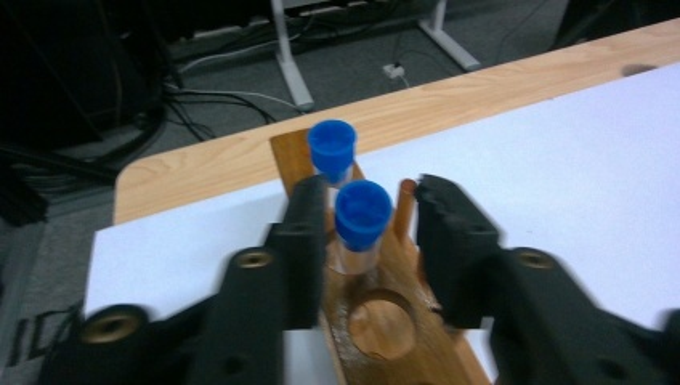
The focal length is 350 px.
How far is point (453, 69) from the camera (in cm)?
148.4
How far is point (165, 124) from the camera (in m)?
1.365
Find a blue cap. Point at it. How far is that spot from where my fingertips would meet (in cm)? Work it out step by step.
Where the fingertips would meet: pixel (369, 216), depth ≈ 11.4 cm
Blue cap: pixel (361, 201), depth ≈ 8.4 cm
Ahead = object depth − fingertip depth = 8.4 − 11.4 = -3.0 cm
Right of the fingertips ≈ -0.4 cm
Down from the fingertips ≈ -0.5 cm
Total distance = √(ahead² + right² + down²) = √((-3.0)² + (-0.4)² + (-0.5)²) = 3.1 cm
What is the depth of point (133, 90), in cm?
120.9
